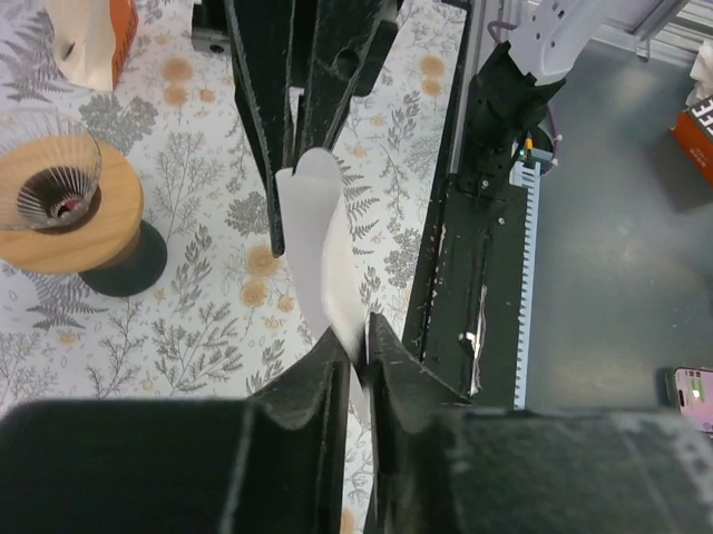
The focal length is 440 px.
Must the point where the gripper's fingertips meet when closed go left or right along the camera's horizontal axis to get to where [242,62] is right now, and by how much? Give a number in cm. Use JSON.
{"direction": "left", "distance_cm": 3.6}

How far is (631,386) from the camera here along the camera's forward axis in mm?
532

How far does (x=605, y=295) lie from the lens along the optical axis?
56.7 centimetres

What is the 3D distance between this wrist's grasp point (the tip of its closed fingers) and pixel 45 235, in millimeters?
309

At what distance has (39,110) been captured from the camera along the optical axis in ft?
1.036

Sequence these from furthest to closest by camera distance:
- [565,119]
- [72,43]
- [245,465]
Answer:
[565,119] > [72,43] > [245,465]

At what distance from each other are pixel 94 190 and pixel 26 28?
408 millimetres

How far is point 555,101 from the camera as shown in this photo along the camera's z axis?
0.660 metres

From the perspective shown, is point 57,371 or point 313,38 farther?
point 57,371

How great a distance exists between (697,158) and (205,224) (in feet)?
2.333

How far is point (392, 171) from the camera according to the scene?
574 mm

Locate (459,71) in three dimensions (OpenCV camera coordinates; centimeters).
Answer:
(14.4, -29.4, 65.0)

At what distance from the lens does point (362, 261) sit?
52.7cm

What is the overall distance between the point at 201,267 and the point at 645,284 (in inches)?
22.49

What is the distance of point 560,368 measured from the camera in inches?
20.64

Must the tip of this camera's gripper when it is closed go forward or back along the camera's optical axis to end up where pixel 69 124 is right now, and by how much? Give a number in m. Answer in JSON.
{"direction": "forward", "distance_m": 0.171}

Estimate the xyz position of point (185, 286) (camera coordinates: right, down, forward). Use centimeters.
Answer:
(-19.7, 2.0, 48.3)

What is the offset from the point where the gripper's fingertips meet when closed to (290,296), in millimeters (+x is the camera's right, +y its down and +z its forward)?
(-81, 13, 350)

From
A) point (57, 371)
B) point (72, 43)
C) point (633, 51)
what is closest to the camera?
point (57, 371)

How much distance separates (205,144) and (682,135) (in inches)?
27.30

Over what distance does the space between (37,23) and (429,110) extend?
0.522 metres

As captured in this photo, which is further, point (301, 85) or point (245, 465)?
point (301, 85)

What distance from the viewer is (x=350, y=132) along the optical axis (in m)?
0.582

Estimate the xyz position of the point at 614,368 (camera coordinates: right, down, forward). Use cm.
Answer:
(31.1, 12.5, 53.6)

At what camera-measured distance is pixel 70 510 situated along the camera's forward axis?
29 mm

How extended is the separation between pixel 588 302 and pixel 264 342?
0.409m
